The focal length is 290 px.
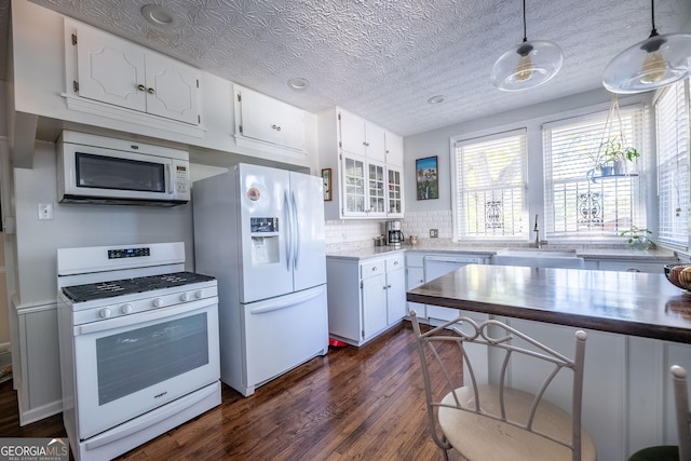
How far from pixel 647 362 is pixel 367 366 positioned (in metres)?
1.87

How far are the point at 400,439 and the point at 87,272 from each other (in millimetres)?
2230

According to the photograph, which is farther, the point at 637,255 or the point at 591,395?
the point at 637,255

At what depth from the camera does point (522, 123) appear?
10.7 ft

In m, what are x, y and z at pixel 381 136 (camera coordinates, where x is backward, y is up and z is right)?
(-3.68, 1.19, 0.46)

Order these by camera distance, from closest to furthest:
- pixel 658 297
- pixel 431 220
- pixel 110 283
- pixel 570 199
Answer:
pixel 658 297
pixel 110 283
pixel 570 199
pixel 431 220

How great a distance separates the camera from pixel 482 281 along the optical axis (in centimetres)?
137

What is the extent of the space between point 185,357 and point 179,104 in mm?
1688

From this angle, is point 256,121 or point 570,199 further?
point 570,199

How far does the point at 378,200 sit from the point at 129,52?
2647mm

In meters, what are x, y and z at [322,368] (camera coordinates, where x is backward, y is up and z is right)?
(-2.47, -1.17, -0.20)

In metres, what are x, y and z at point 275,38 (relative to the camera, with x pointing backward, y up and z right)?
(-1.86, 1.23, -0.45)

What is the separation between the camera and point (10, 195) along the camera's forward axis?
1999mm

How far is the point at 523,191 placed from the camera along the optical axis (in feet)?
11.0

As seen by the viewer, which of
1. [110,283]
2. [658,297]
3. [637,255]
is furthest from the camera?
[637,255]

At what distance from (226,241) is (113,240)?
81 cm

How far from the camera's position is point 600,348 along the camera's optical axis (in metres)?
1.00

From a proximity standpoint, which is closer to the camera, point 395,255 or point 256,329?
point 256,329

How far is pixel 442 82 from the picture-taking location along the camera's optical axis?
8.39 feet

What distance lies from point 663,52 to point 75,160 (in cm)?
289

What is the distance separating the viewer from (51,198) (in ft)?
6.36

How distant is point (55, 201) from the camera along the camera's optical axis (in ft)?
6.39

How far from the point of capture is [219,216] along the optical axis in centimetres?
219
